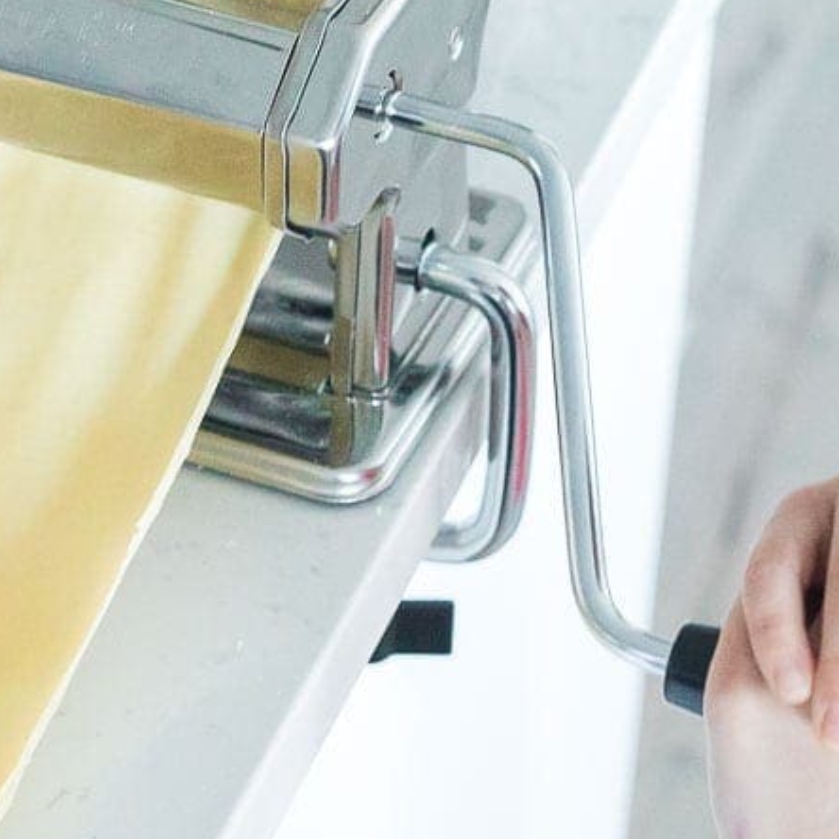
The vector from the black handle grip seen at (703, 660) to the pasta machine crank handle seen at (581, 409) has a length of 6 centimeters.
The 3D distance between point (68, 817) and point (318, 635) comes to 8 centimeters.
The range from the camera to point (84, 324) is 81 centimeters.
